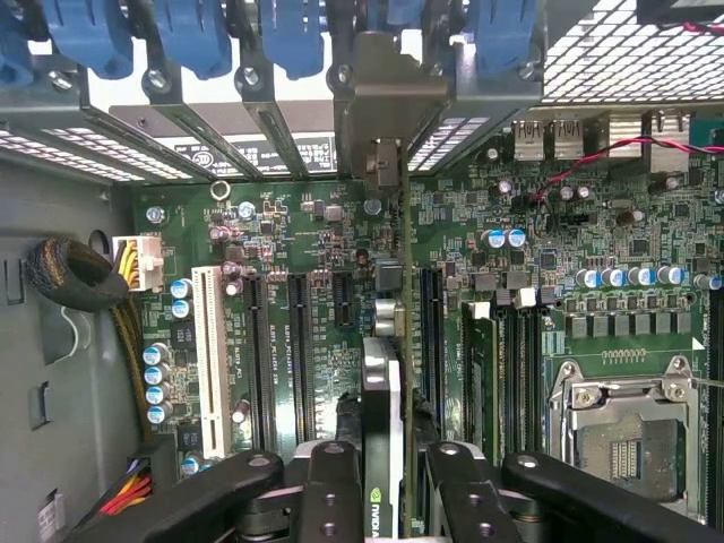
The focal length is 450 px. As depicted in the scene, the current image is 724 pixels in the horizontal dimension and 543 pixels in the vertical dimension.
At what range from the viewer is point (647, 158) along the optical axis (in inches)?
7.24

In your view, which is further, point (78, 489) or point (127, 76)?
point (78, 489)

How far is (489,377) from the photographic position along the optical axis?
207mm

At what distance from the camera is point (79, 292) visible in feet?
0.48

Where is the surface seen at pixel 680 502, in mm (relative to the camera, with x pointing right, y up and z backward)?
(160, -113, -221)

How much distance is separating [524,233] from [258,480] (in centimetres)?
16.0

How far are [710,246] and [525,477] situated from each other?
0.19 m

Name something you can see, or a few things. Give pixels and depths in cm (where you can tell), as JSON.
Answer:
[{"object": "motherboard", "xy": [284, 242], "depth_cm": 20.7}, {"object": "gpu", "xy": [385, 338]}]

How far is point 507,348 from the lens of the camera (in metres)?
0.21

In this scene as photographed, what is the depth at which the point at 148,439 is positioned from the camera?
0.20m

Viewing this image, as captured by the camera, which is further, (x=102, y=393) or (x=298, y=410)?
(x=298, y=410)

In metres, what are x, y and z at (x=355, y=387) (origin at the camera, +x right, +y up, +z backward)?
(-0.002, -0.053, -0.212)

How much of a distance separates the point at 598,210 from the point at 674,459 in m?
0.13

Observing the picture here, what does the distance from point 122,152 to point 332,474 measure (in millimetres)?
117

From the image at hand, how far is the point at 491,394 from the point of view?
209mm

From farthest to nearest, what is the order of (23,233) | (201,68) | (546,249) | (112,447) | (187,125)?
(546,249) > (112,447) > (23,233) > (187,125) > (201,68)

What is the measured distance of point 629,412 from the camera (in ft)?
0.70

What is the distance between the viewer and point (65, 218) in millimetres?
165
